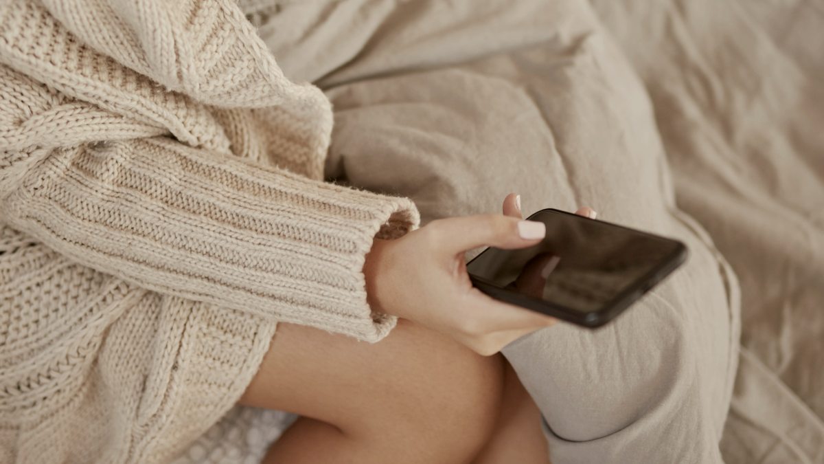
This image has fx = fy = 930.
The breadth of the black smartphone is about 2.9 in.
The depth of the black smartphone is 23.8 in.
